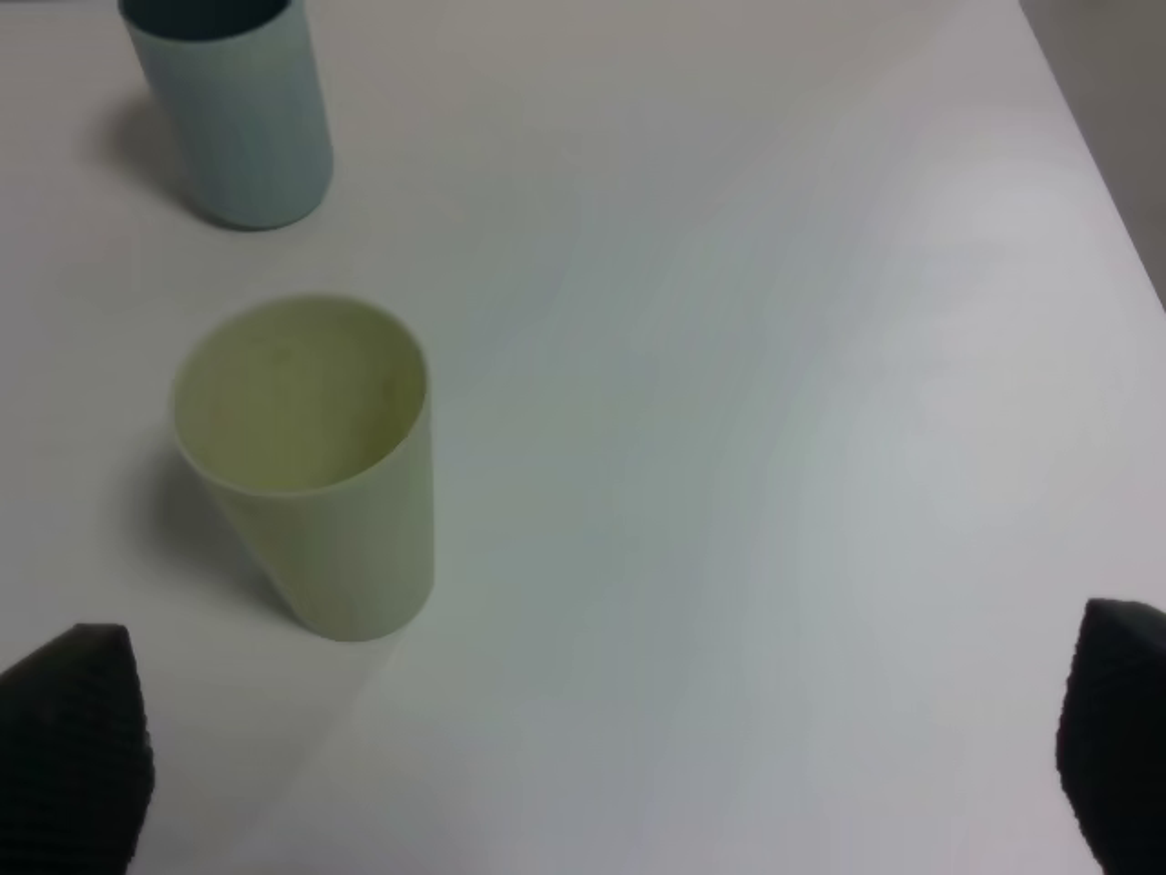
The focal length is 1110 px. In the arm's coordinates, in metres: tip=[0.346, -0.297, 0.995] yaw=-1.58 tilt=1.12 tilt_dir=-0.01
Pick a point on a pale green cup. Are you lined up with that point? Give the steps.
Pale green cup: pixel (319, 467)
Where the gripper would land if lowered straight down: below the picture
Gap right in the picture ≈ -0.085 m
Gap up in the picture ≈ 0.193 m
Picture right, in the arm's axes = (cos(yaw), sin(yaw)) = (cos(-1.58), sin(-1.58)) = (-0.009, -1.000)
Picture up, in the arm's axes = (-sin(yaw), cos(yaw)) = (1.000, -0.009)
Move = gap right · picture right + gap up · picture up = -0.085 · (-0.009, -1.000) + 0.193 · (1.000, -0.009) = (0.194, 0.083) m
Goal = tip + move = (0.346, -0.297) + (0.194, 0.083) = (0.540, -0.214) m
Length of the move = √(0.194² + 0.083²) = 0.211 m
Lined up (within 0.02 m)? 0.211 ≥ 0.02, so no
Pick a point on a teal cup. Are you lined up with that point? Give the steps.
Teal cup: pixel (234, 108)
Where the gripper would land if lowered straight down: below the picture
Gap right in the picture ≈ -0.132 m
Gap up in the picture ≈ 0.341 m
Picture right, in the arm's axes = (cos(yaw), sin(yaw)) = (cos(-1.58), sin(-1.58)) = (-0.009, -1.000)
Picture up, in the arm's axes = (-sin(yaw), cos(yaw)) = (1.000, -0.009)
Move = gap right · picture right + gap up · picture up = -0.132 · (-0.009, -1.000) + 0.341 · (1.000, -0.009) = (0.342, 0.129) m
Goal = tip + move = (0.346, -0.297) + (0.342, 0.129) = (0.688, -0.168) m
Length of the move = √(0.342² + 0.129²) = 0.366 m
Lined up (within 0.02 m)? 0.366 ≥ 0.02, so no
